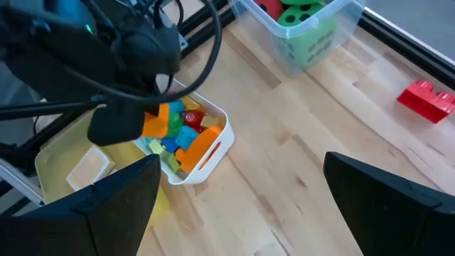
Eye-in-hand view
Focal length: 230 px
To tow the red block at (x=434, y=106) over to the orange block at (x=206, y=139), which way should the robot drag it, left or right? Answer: Left
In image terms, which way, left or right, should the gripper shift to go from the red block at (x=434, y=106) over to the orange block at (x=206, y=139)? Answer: Left
